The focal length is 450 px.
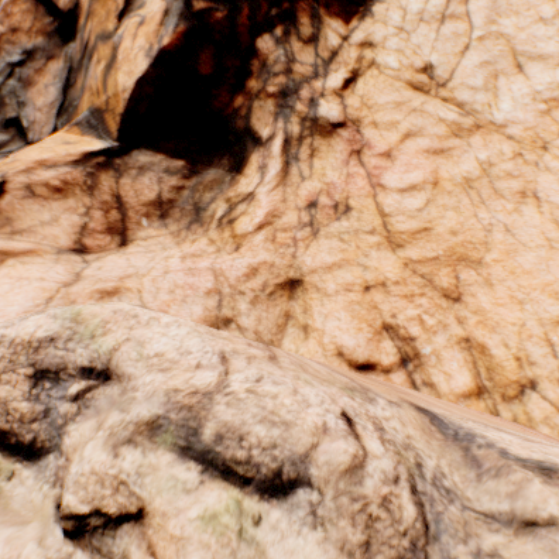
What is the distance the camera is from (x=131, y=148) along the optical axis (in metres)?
11.2

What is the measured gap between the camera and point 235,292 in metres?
8.47

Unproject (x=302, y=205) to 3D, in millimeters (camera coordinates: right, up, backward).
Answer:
(543, 1594, -9952)

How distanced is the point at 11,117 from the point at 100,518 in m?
13.7

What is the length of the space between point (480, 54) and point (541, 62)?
1.60 meters

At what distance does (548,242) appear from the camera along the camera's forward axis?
8969 mm

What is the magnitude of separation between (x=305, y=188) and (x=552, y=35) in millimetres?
8355

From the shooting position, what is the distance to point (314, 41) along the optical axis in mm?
11527

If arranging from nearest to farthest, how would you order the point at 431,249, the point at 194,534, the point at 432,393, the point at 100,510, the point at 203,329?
the point at 194,534 < the point at 100,510 < the point at 203,329 < the point at 432,393 < the point at 431,249

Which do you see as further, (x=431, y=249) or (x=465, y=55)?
(x=465, y=55)

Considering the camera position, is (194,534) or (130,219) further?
(130,219)

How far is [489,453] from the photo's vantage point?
3.54m

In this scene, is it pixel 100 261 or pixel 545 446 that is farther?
pixel 100 261

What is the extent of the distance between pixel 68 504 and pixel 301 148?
8.76 metres

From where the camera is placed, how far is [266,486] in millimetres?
3218

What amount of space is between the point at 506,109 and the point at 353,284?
683 cm

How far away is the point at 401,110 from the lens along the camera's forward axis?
1114cm

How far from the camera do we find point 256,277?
29.1 ft

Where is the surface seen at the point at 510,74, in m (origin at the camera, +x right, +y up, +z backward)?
(6.12, 5.39, -11.78)

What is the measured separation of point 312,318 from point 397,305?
1632 millimetres

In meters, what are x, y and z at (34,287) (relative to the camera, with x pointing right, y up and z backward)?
(-3.89, -0.15, -7.53)

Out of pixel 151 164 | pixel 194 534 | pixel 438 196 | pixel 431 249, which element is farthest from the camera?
pixel 151 164

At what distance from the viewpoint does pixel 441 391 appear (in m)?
7.64
